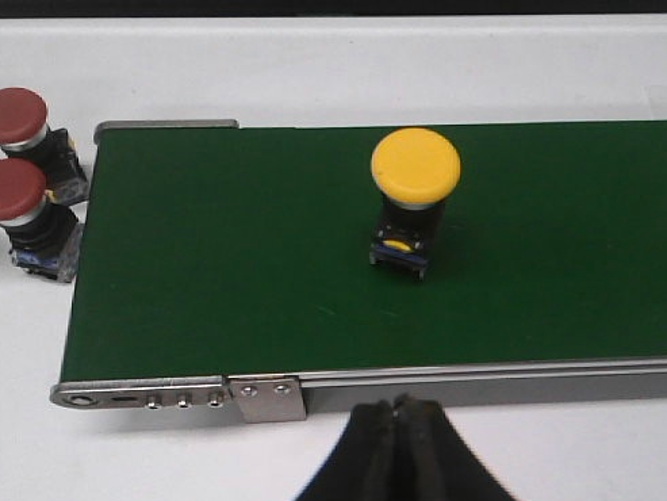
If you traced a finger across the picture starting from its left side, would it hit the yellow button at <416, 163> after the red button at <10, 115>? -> Yes
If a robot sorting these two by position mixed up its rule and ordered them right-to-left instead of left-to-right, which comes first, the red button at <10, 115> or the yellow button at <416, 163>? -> The yellow button
